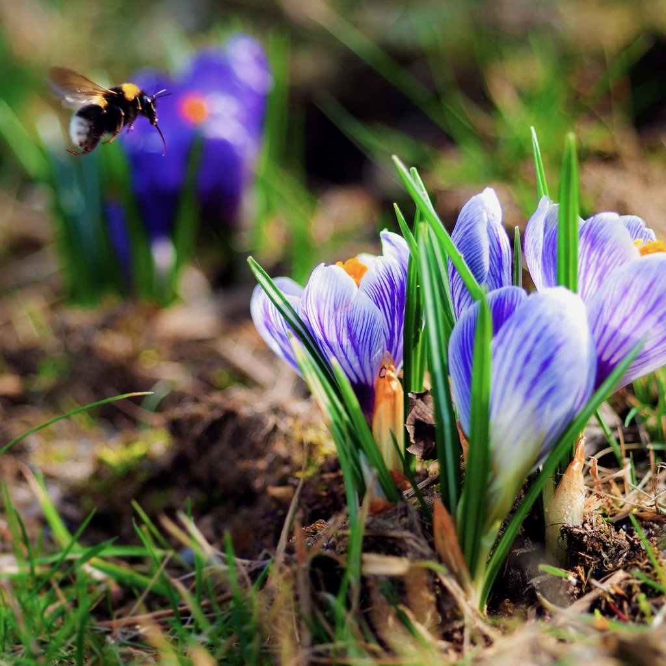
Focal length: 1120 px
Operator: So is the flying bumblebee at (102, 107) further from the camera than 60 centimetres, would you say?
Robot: No.
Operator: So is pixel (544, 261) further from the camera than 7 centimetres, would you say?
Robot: Yes.
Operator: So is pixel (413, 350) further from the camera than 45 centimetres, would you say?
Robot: No.
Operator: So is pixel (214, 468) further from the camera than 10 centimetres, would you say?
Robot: Yes.
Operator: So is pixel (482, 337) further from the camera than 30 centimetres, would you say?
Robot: No.
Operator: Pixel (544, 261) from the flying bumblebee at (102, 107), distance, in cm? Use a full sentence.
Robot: Pixel (544, 261) and the flying bumblebee at (102, 107) are 9.9 centimetres apart.
